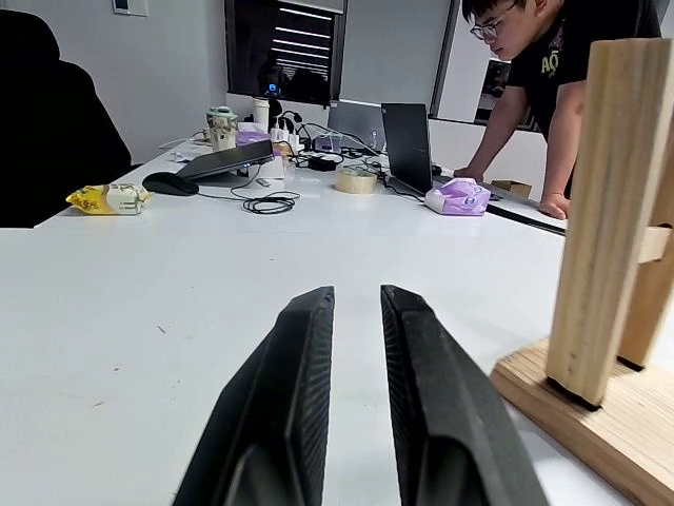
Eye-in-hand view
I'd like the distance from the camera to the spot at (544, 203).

Close to 88.9 cm.

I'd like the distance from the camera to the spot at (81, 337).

Close to 25.7 cm.

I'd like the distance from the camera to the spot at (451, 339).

Close to 6.7 cm.

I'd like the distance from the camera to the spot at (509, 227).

Close to 71.6 cm.

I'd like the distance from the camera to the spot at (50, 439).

Close to 18.2 cm.

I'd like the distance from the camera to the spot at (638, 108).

Close to 15.6 cm.

